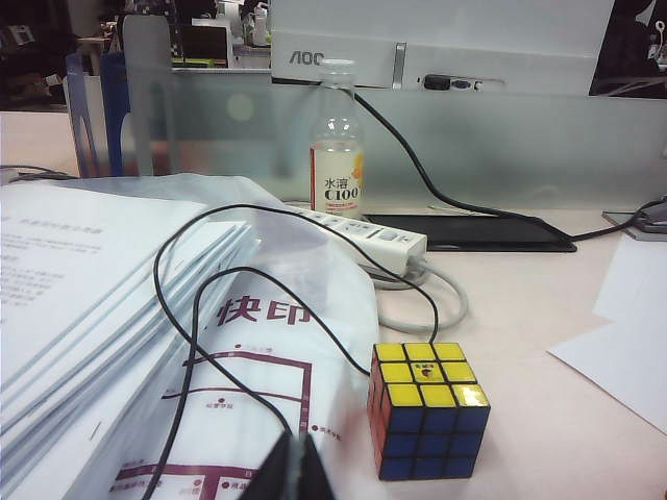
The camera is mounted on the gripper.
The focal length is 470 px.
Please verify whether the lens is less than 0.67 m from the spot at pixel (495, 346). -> yes
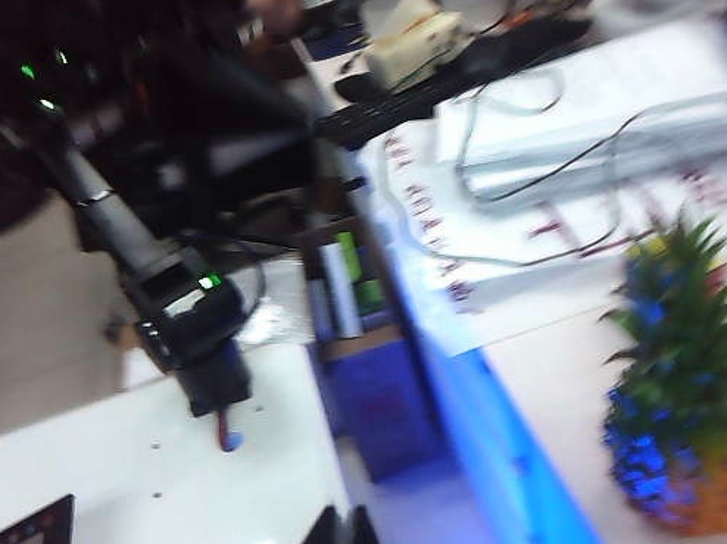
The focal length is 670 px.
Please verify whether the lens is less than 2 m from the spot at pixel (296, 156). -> yes
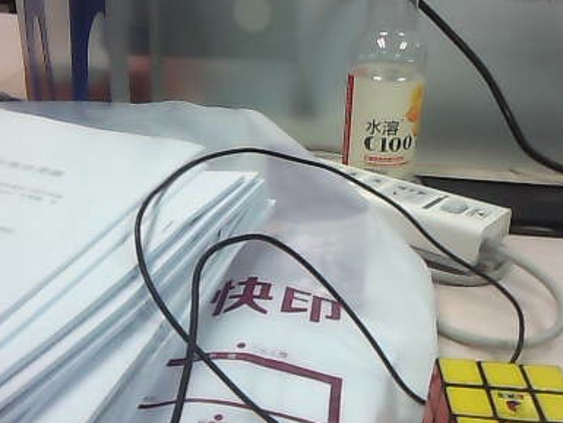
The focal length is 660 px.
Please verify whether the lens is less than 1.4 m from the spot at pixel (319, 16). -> yes
